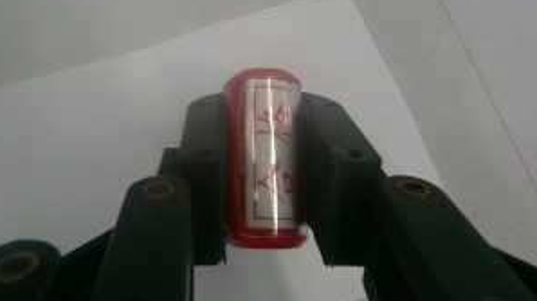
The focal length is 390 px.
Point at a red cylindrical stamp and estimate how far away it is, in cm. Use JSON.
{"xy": [262, 91], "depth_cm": 9.3}
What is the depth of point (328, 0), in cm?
15.1
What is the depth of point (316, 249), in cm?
12.7
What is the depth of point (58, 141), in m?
0.131
